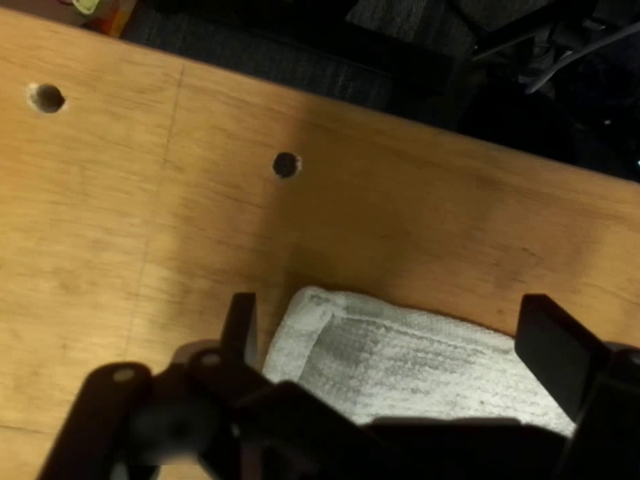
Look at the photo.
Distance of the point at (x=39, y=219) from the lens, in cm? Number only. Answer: 16.2
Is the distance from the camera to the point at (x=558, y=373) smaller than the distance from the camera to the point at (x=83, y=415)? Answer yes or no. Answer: no
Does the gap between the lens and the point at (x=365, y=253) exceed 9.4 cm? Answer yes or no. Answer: yes
